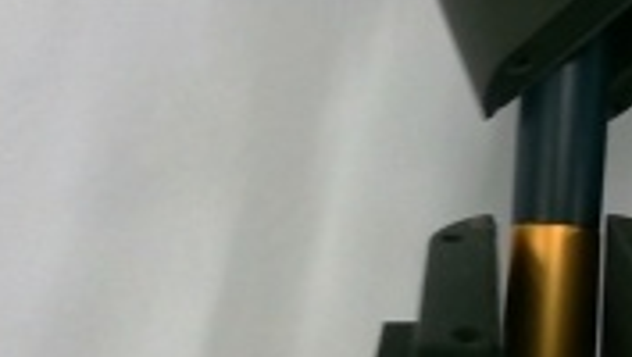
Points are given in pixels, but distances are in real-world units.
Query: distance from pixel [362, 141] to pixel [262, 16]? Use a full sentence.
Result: The 3D distance between pixel [362, 141] and pixel [262, 16] comes to 3.3 cm.
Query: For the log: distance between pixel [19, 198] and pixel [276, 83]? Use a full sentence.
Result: A string stretched from pixel [19, 198] to pixel [276, 83] would measure 5.4 cm.
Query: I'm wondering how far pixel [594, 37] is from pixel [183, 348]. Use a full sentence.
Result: Between pixel [183, 348] and pixel [594, 37], the distance is 11.0 cm.
